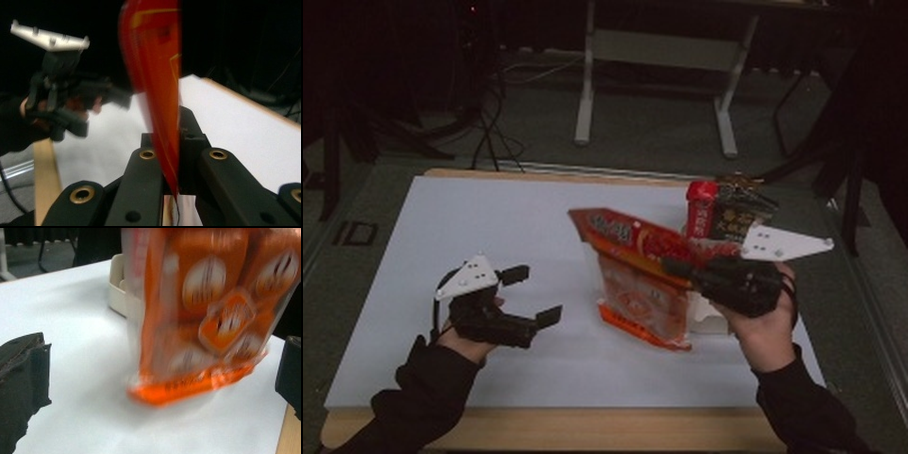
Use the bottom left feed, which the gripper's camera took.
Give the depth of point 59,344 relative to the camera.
34.2cm.
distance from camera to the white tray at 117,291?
41.3cm.
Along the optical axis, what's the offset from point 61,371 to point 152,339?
-10.9cm.
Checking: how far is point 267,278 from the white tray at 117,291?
26.3cm.
